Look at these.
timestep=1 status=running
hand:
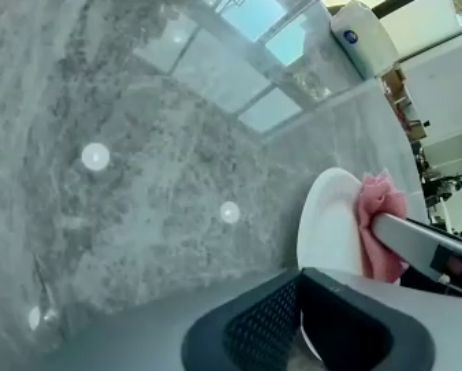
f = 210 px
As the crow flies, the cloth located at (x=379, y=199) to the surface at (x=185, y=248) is 16.2 cm.
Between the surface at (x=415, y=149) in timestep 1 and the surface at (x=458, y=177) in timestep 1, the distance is 250.0 cm.
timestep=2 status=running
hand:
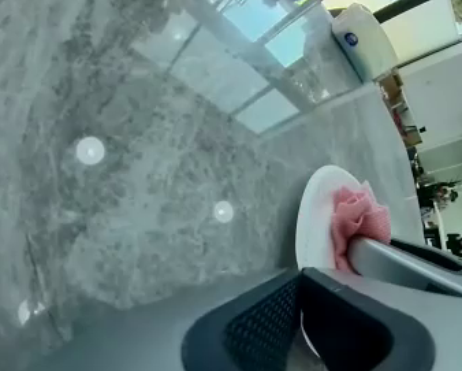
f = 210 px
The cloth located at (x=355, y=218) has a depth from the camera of 13.0 cm.
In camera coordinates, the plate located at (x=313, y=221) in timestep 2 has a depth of 12.7 cm.
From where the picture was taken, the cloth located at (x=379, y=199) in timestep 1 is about 15.0 cm away.
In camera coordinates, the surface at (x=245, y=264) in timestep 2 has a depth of 9.8 cm.
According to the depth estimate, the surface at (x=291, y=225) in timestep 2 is 12.3 cm from the camera.
